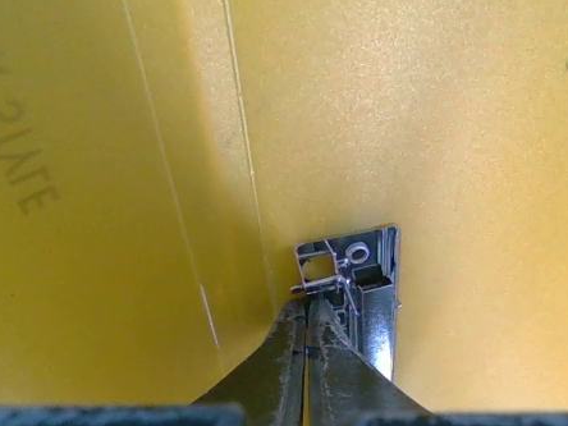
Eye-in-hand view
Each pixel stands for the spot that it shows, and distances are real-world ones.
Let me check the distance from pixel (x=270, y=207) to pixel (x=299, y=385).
about 4.5 centimeters
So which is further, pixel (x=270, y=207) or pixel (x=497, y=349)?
pixel (x=497, y=349)
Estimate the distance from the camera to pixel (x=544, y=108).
about 14.1 centimeters
